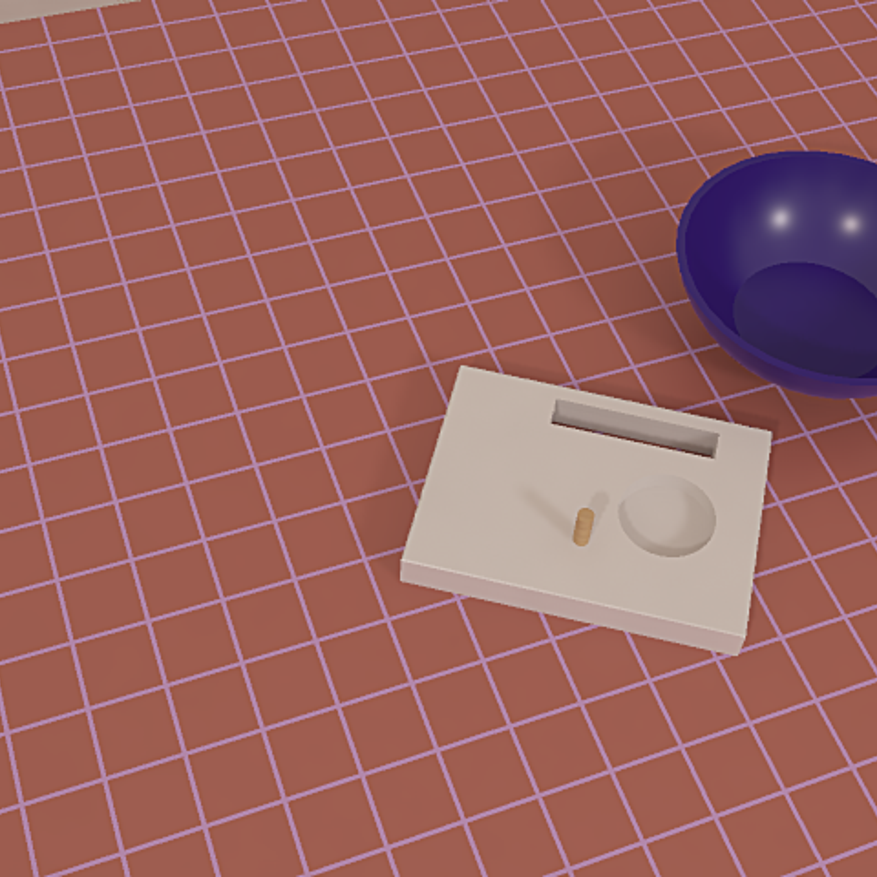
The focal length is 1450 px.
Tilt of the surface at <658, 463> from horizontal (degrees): 0 deg
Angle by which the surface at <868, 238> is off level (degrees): 49 deg
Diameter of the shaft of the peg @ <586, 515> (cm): 0.5 cm
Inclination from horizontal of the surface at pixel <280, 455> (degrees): 0 deg
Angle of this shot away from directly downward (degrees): 36 deg
